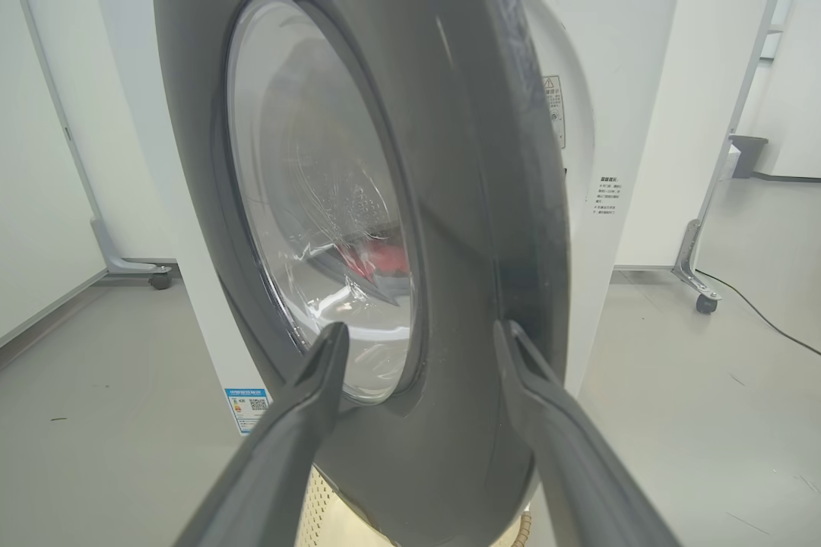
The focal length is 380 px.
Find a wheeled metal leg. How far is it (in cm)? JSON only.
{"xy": [710, 297], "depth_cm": 98.8}
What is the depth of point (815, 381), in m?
0.77
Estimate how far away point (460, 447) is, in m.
0.16
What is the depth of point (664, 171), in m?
0.98
